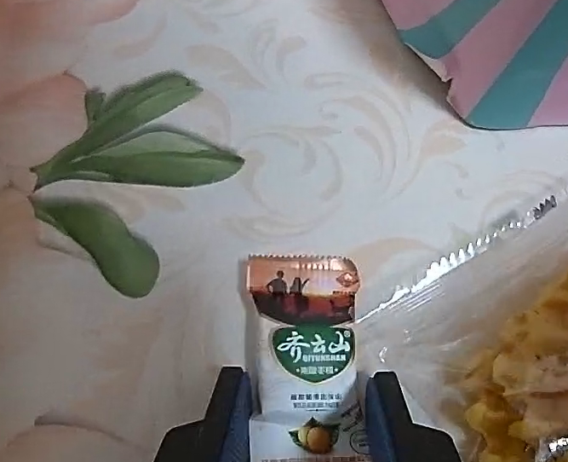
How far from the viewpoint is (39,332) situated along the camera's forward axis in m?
0.128

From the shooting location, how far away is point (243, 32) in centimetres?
17.8

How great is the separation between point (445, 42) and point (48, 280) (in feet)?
0.462

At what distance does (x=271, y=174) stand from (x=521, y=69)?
3.17 inches

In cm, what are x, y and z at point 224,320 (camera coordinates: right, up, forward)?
(-1.5, -2.3, 13.3)

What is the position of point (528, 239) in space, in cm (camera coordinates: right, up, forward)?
(7.4, -0.2, 14.8)

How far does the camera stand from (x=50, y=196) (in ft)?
0.478

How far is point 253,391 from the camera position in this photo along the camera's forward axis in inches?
4.92

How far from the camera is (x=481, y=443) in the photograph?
4.60 inches

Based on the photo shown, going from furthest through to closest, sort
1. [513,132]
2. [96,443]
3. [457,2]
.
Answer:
1. [513,132]
2. [457,2]
3. [96,443]

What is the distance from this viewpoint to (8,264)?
135 mm

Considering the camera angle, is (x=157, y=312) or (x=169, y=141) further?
(x=169, y=141)

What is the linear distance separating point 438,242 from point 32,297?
115 millimetres

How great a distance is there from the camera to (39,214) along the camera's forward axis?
0.143 meters

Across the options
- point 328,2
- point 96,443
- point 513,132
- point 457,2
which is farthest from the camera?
point 328,2

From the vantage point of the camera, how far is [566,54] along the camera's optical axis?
0.427ft

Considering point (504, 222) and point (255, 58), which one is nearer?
point (504, 222)

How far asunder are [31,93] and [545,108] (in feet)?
0.574

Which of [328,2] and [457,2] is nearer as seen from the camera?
[457,2]

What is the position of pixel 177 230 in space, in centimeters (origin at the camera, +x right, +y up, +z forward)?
(-2.9, 0.0, 14.3)

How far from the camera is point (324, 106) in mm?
165

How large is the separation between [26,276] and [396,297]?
0.103 m

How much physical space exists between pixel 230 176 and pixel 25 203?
0.063 meters
